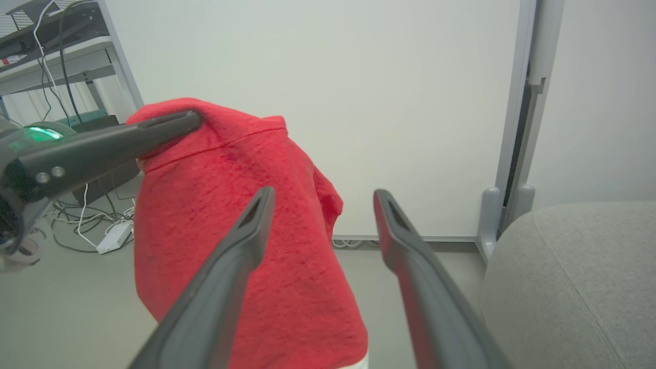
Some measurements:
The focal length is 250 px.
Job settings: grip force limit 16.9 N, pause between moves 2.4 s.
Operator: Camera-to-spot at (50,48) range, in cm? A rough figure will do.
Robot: 71 cm.
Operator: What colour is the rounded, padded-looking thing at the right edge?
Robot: Light grey
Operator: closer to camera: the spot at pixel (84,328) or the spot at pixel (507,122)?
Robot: The spot at pixel (507,122).
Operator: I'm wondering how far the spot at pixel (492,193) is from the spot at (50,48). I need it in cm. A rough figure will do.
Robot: 134 cm.
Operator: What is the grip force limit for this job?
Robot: The grip force limit for this job is 16.9 N.
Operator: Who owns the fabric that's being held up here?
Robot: I can't tell from the photo who owns it.
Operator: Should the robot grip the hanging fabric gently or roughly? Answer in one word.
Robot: Gently
